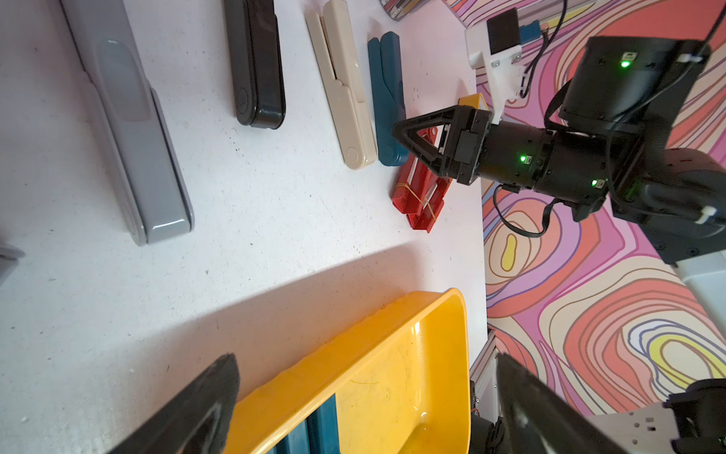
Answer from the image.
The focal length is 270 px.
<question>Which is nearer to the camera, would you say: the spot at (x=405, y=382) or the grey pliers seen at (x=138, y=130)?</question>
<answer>The grey pliers seen at (x=138, y=130)</answer>
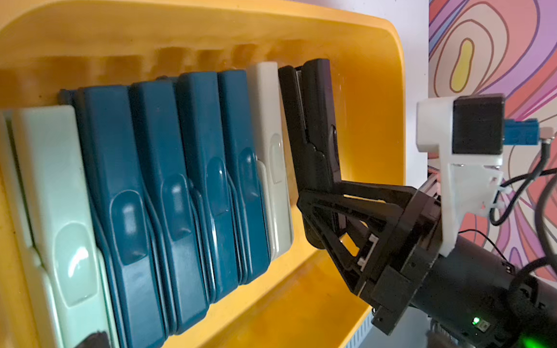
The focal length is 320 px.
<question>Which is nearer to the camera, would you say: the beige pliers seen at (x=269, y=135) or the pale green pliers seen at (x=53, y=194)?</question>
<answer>The pale green pliers</answer>
